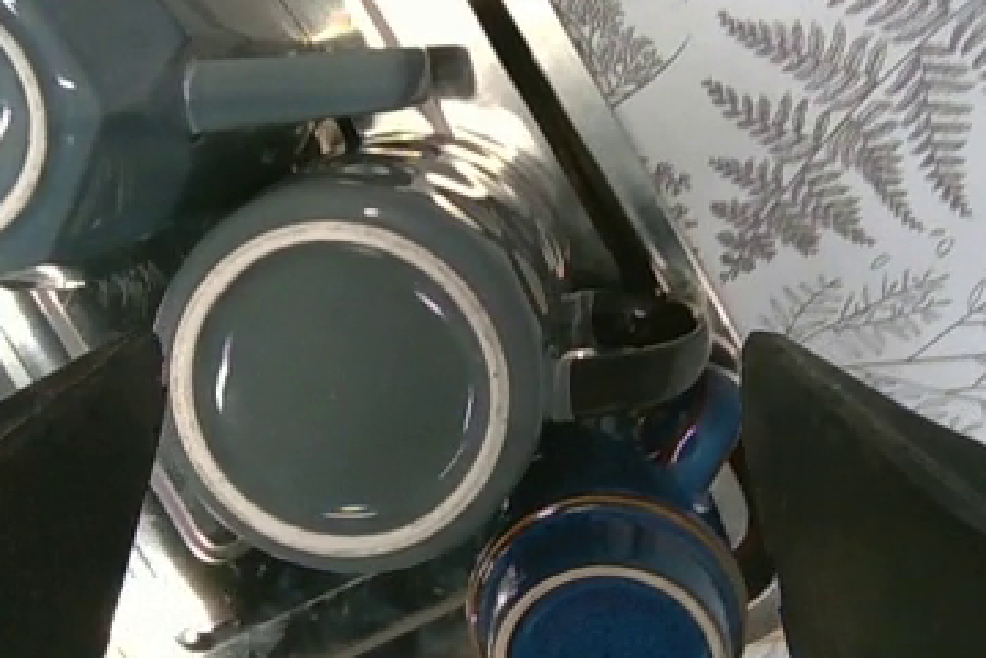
(1) If the picture were gradually cropped from its right side, which of the blue mug at (x=606, y=596) or the grey mug at (x=39, y=97) would survive longer?
Solution: the grey mug
(2) Should the operator aim the camera further left or right to frame the grey mug at (x=39, y=97) in the middle?
Solution: left
